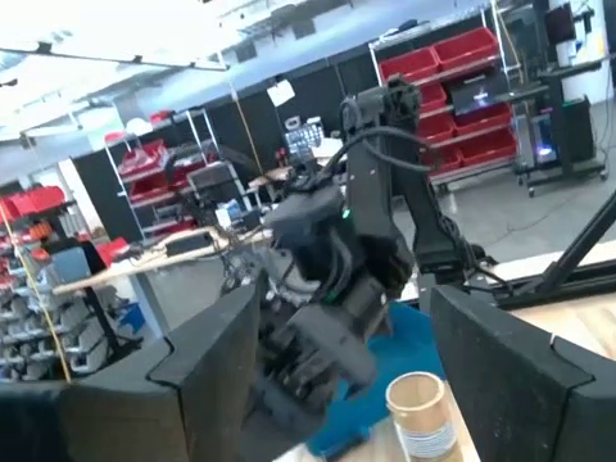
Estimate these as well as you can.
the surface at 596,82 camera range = 3.553 m
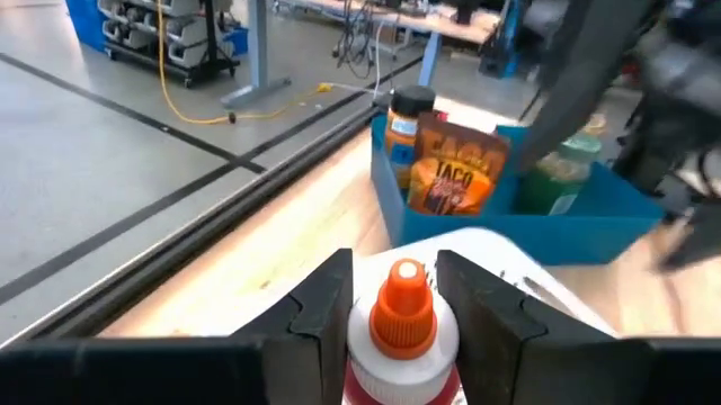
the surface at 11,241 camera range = 1.327 m
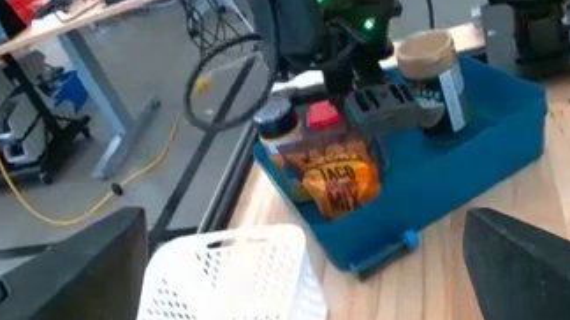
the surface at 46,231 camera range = 2.547 m
